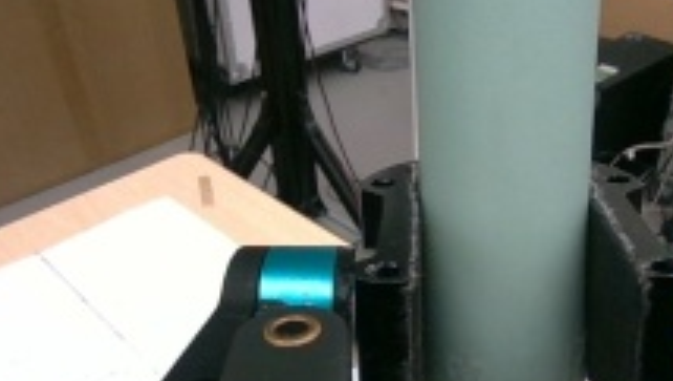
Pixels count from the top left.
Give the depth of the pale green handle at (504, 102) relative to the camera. 8.5 centimeters.
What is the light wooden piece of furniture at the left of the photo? A table
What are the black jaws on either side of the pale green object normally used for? They are normally used for gripping and holding objects.
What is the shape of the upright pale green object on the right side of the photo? Cylindrical
